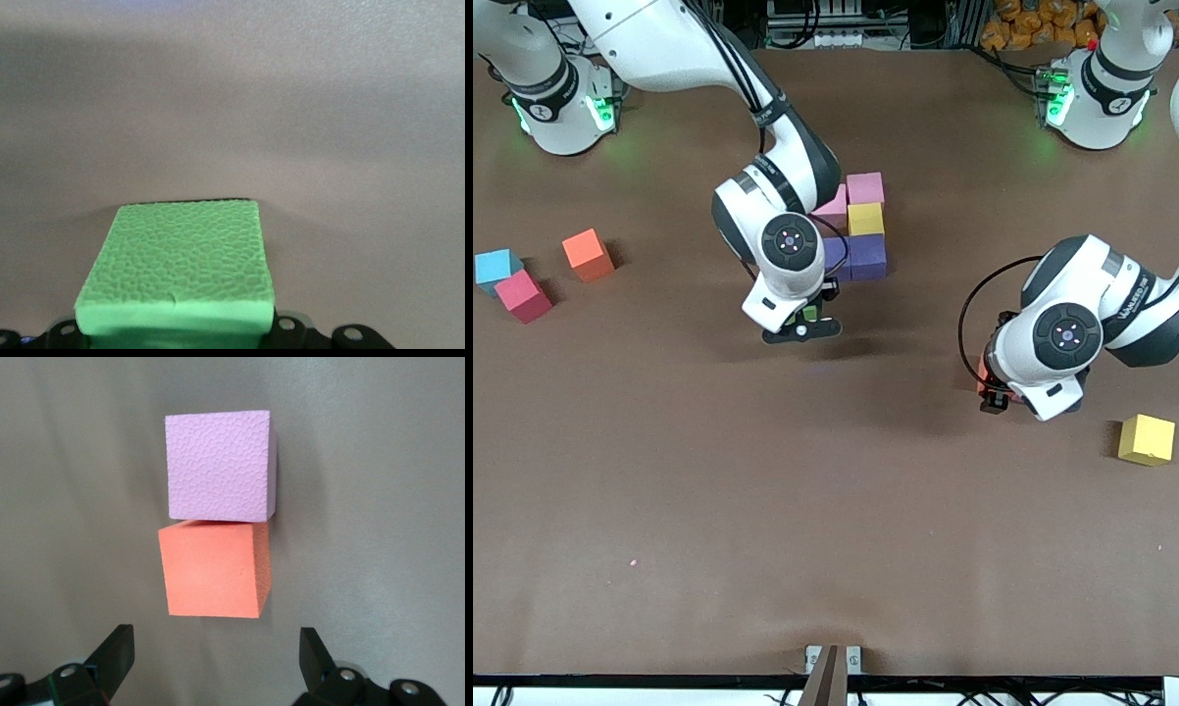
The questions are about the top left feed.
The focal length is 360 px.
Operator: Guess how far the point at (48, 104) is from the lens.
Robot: The depth of the point at (48, 104) is 138 mm.
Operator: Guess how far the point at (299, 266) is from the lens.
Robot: The depth of the point at (299, 266) is 174 mm.
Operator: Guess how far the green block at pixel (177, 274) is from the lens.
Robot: The depth of the green block at pixel (177, 274) is 111 mm.
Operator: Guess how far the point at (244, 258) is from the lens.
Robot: The depth of the point at (244, 258) is 120 mm.
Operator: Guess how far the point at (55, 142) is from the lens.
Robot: The depth of the point at (55, 142) is 144 mm.
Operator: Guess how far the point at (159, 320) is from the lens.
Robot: The depth of the point at (159, 320) is 102 mm.
